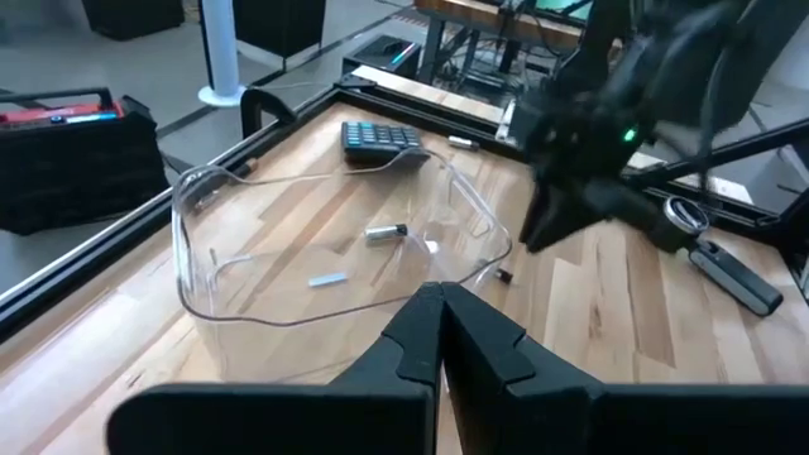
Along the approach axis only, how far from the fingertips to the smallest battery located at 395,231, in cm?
36.7 centimeters

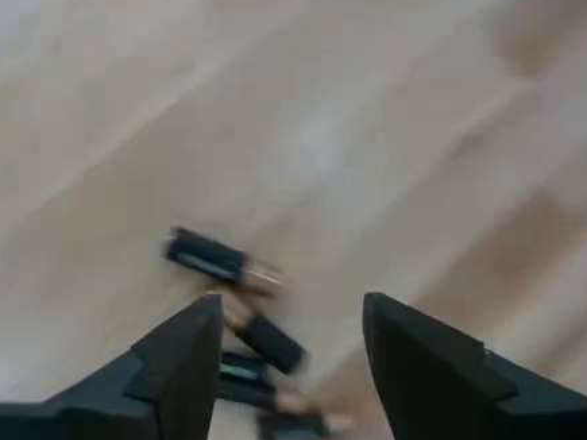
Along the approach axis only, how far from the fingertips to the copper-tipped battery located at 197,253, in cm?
6.6 centimeters

